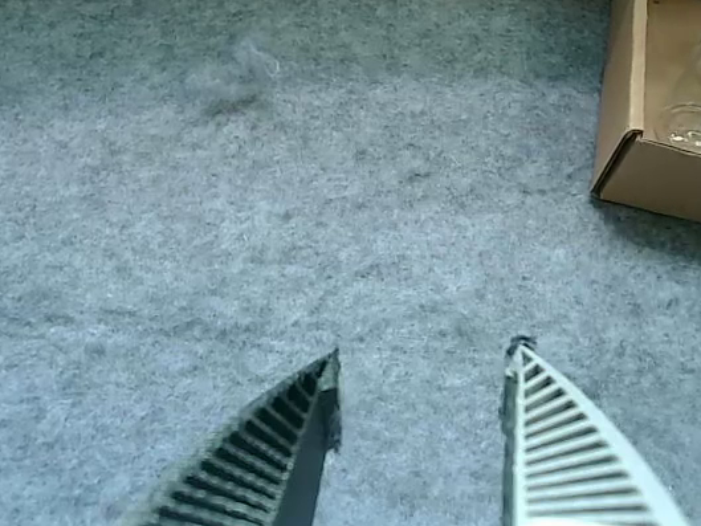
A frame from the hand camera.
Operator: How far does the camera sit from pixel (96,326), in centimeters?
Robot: 23
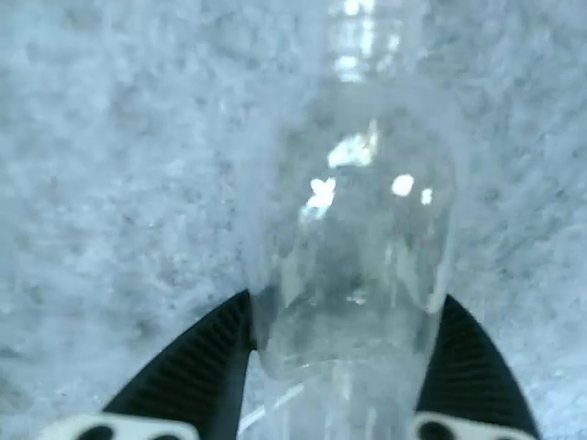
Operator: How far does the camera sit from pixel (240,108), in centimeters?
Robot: 8
